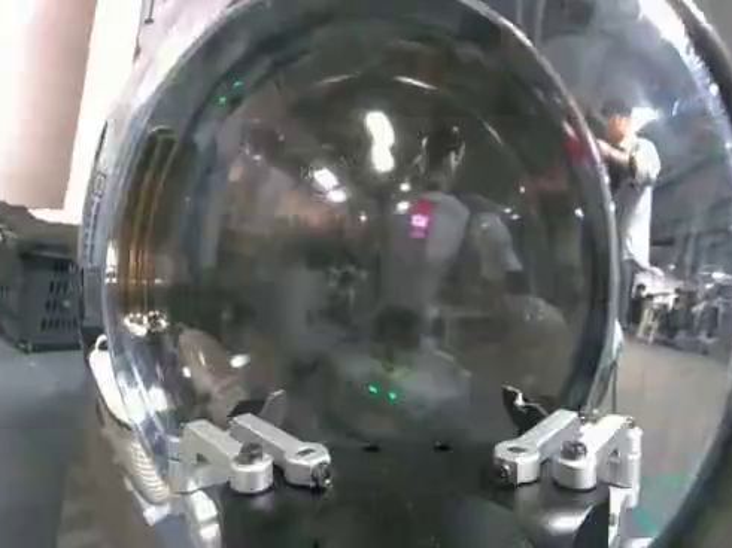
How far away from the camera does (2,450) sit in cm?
101.2

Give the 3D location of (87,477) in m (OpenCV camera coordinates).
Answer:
(-0.336, 0.245, 0.581)

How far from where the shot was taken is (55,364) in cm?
146.6

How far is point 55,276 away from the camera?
1441mm

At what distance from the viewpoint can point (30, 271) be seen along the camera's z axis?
139.3cm

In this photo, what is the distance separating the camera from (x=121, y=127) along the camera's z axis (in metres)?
0.408

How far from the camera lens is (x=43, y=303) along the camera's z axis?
1.448 m

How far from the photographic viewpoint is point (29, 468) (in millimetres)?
972

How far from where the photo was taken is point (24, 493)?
0.900m

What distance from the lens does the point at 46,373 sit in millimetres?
1396

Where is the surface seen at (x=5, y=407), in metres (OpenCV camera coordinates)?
(-0.874, 0.323, 1.173)
